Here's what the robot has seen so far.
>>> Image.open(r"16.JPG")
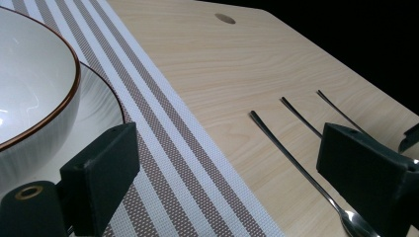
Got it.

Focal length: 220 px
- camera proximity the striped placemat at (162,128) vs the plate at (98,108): The plate
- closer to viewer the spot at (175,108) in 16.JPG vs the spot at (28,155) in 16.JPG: The spot at (28,155) in 16.JPG
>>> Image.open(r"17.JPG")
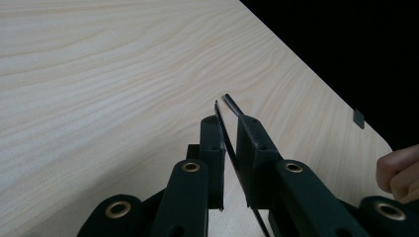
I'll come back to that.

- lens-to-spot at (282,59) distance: 349 mm
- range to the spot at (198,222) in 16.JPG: 150 mm
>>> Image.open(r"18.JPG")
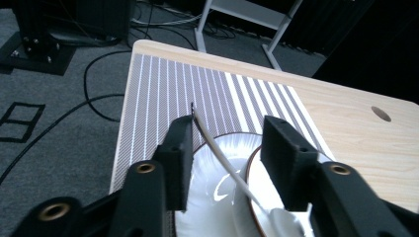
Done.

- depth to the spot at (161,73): 323 mm
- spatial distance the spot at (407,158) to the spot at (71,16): 1601 mm
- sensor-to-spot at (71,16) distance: 1246 mm
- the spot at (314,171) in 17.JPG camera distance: 228 mm
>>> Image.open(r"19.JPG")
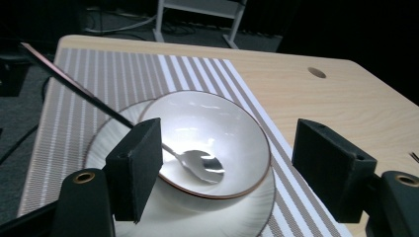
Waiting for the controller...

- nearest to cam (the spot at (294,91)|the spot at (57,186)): The spot at (57,186)
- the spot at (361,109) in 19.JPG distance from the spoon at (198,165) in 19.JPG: 430 mm
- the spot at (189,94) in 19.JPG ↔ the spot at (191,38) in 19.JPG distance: 2024 mm
